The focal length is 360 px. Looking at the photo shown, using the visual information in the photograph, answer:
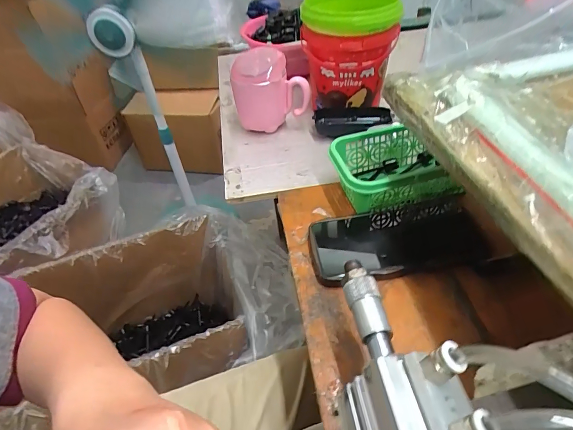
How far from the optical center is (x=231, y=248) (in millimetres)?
730

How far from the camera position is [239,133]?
543mm

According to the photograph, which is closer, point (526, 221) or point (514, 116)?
point (526, 221)

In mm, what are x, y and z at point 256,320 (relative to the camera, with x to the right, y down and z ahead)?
(-47, 163, 551)

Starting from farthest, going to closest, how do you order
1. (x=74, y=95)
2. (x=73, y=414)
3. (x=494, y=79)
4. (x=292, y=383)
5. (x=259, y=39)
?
(x=74, y=95), (x=259, y=39), (x=292, y=383), (x=494, y=79), (x=73, y=414)

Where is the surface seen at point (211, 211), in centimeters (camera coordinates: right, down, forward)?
(-17.4, -0.8, 82.4)

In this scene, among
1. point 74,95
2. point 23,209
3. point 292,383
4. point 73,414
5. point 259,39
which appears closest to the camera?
point 73,414

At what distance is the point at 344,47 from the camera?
45.6 centimetres

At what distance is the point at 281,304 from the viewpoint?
21.93 inches

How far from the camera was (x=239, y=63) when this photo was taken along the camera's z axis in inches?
19.52

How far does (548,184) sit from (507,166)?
1.11 inches

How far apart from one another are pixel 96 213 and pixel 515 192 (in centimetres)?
113.8

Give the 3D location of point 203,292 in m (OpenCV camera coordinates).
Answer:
(-0.223, 0.209, 0.961)

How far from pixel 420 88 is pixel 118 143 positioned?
175.6 centimetres

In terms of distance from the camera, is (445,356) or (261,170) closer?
(445,356)

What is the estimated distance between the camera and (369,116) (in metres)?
0.53

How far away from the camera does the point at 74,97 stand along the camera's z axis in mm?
1622

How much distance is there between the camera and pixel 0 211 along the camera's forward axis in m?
1.11

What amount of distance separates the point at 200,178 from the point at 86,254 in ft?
2.88

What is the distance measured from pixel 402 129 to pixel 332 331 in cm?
24.8

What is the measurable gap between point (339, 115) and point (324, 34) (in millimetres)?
112

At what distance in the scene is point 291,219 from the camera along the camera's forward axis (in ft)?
1.32

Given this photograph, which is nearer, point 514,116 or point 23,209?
point 514,116
